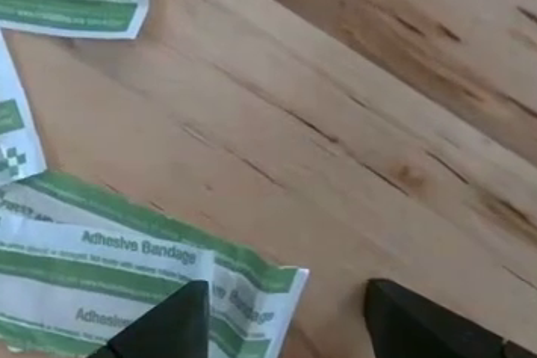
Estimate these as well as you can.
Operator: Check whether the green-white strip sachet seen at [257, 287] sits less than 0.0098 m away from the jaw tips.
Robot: No.
